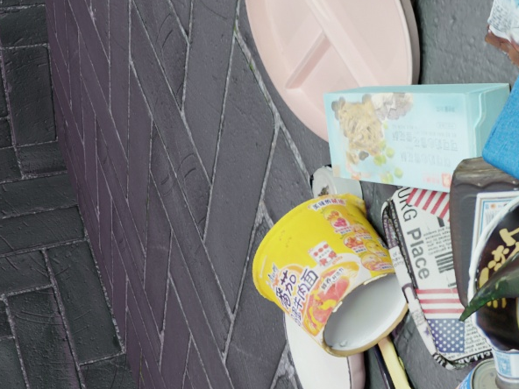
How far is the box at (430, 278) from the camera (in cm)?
67.7
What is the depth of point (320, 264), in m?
0.741
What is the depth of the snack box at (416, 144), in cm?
64.5
